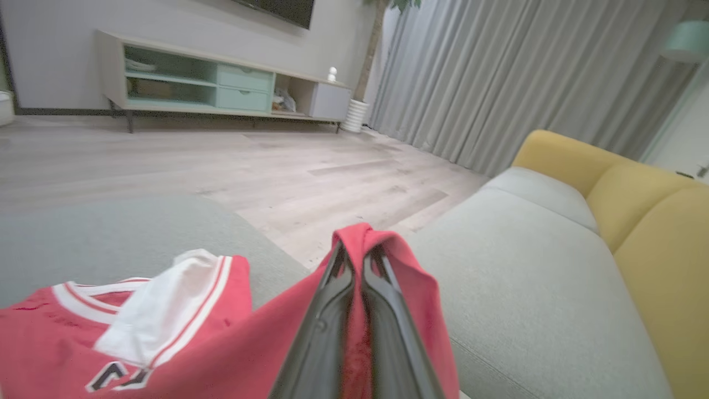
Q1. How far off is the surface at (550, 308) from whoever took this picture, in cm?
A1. Depth: 50.7 centimetres.

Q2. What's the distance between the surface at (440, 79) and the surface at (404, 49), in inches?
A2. It comes to 24.1 inches.

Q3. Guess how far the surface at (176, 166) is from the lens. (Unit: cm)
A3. Roughly 138.4 centimetres.

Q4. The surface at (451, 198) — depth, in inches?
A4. Maybe 84.8 inches.

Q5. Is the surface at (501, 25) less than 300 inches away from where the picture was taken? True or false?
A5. True

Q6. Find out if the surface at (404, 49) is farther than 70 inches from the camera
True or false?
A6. True

